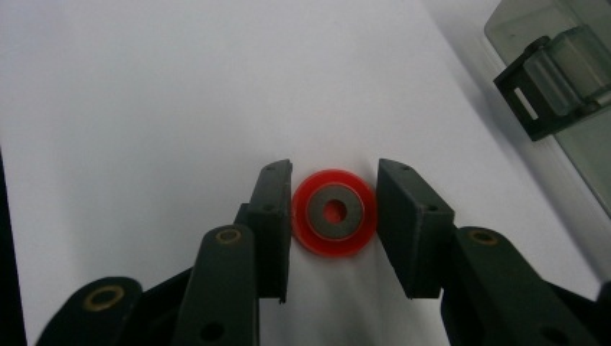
Do you have the small red disc in sight?

Yes.

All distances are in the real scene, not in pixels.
Now find how far the spot at pixel (98, 22) is from the spot at pixel (133, 180).

It comes to 3.0 inches.

From where this photo was taken, how far away is the spot at pixel (278, 214)?

The spot at pixel (278, 214) sits about 2.8 inches away.

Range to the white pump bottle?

I can't tell, because I don't see any white pump bottle.

